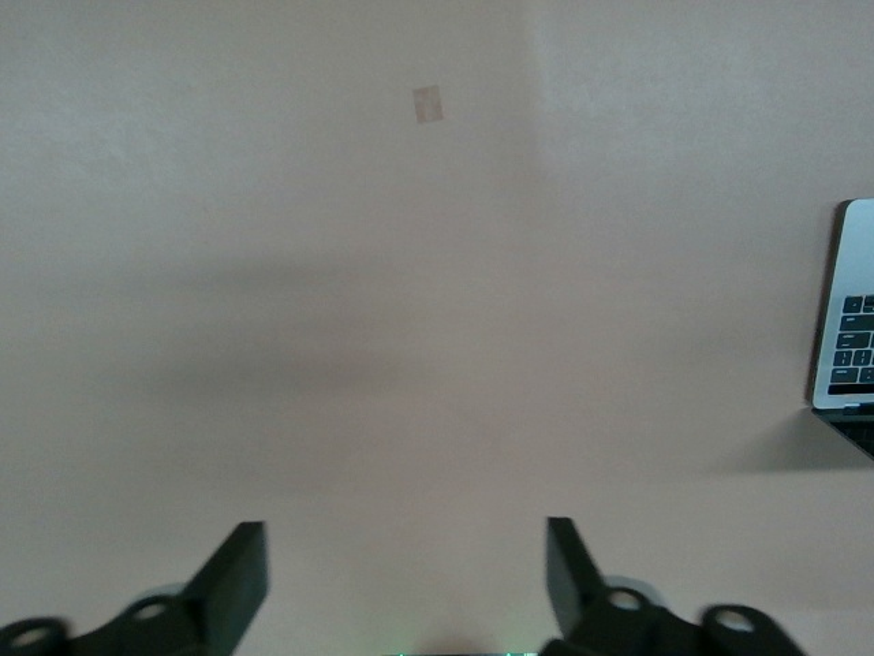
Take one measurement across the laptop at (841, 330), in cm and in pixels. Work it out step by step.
Real span ≈ 21.9 cm
Opposite edges: (841, 204), (841, 433)
Span in the image = 433 − 204 = 229 px
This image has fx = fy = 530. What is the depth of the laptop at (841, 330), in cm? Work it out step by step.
Distance = focal length × real span ÷ span in the image = 530 × 21.9 ÷ 229 = 50.7 cm
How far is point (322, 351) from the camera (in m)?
0.542
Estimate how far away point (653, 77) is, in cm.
45.7
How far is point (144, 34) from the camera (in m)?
0.459
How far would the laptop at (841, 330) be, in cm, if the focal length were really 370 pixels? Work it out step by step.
Distance = focal length × real span ÷ span in the image = 370 × 21.9 ÷ 229 = 35.4 cm
